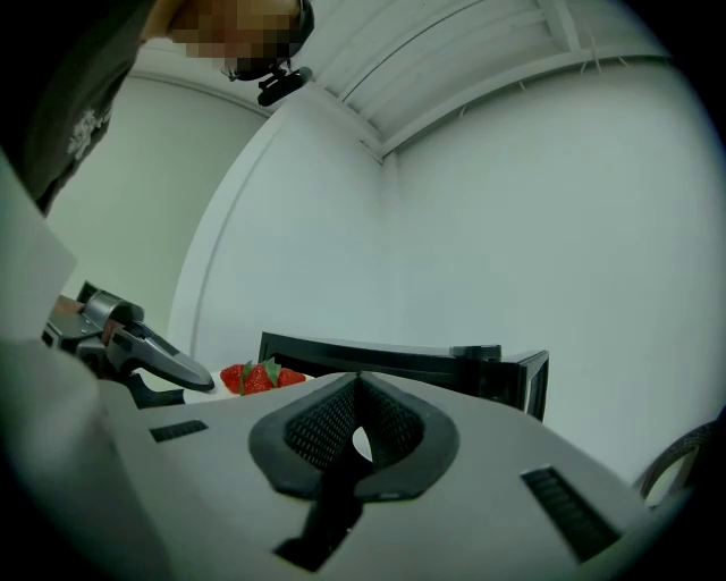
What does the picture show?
It shows a gripper's view of some strawberries and a black object in a pale-walled room, with a person leaning in at the upper left.
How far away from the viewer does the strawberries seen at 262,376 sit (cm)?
Roughly 15 cm.
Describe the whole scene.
A wide, fisheye view looks past a grey gripper with dark, textured fingers into a plain room with pale walls and a white ceiling. Red strawberries with green leaves sit beyond the gripper, beside a black object with an open door-like panel. On the left, a person in dark clothing with a blurred face leans in, and another gripper-like device is near the strawberries.
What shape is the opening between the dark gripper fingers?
It is a narrow, pointed oval, like a teardrop.
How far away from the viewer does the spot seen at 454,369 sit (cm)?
Roughly 18 cm.
